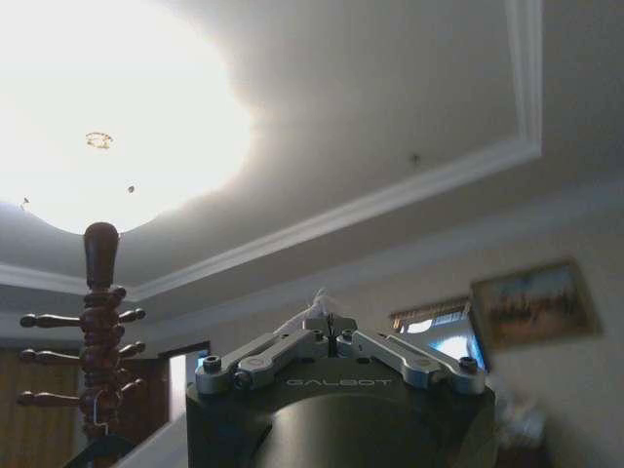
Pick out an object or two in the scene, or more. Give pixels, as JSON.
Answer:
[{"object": "ceiling lamp", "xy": [97, 107]}]

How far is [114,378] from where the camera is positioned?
2.991ft

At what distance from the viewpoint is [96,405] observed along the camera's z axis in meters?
0.854

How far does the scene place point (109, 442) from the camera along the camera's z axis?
2.732 ft

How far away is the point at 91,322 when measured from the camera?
0.934 metres

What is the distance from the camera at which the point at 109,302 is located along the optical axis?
3.171 feet
